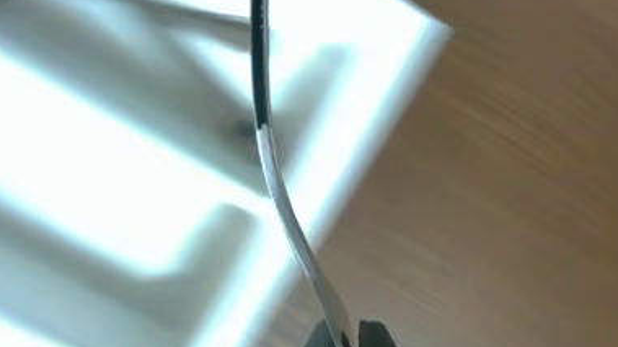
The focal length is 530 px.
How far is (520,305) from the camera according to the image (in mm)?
315

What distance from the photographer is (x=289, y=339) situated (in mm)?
304

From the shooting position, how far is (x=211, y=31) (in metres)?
0.287

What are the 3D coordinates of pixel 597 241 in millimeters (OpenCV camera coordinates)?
(179, 43, 317)

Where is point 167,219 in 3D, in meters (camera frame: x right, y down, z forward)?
(-0.076, 0.024, 0.293)

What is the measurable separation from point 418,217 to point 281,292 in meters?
0.089

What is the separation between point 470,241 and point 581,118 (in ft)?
0.338

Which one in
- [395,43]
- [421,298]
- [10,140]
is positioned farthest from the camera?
[421,298]

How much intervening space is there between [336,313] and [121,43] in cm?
19.0

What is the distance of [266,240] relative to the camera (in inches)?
10.14

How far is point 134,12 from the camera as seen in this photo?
283mm

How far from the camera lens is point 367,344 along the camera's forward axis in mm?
82

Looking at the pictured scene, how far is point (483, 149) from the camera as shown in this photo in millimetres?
308

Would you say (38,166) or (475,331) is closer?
(38,166)

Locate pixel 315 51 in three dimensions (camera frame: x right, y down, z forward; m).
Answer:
(0.004, -0.067, 0.290)

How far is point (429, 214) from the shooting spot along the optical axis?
30.8cm

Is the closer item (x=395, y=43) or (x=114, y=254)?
(x=395, y=43)

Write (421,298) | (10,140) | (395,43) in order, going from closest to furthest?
1. (395,43)
2. (10,140)
3. (421,298)

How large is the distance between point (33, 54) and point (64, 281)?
120 millimetres

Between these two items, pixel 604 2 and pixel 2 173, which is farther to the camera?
pixel 604 2

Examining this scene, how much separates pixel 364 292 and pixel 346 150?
98mm

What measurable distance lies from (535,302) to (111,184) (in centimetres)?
25.5

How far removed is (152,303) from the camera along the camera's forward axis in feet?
0.965
